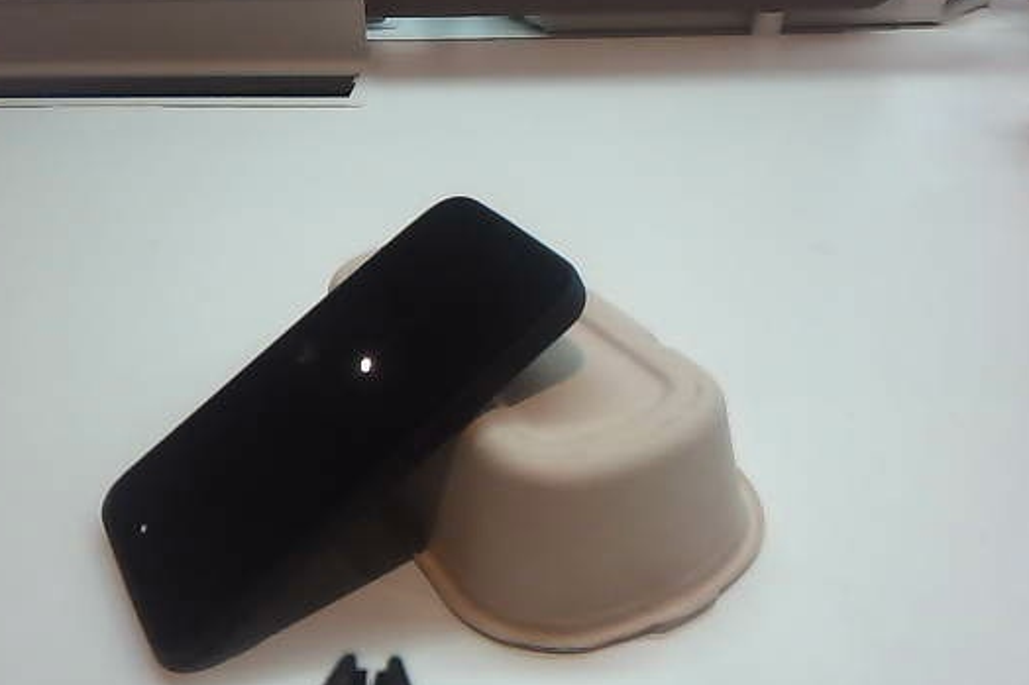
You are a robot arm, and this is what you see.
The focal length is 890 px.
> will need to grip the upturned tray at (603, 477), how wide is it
Roughly 10.0 cm.
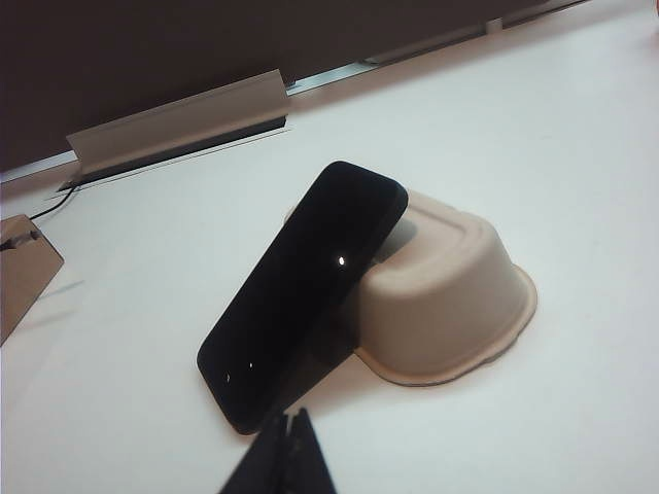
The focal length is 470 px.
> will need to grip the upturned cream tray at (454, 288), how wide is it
Roughly 8.5 cm.
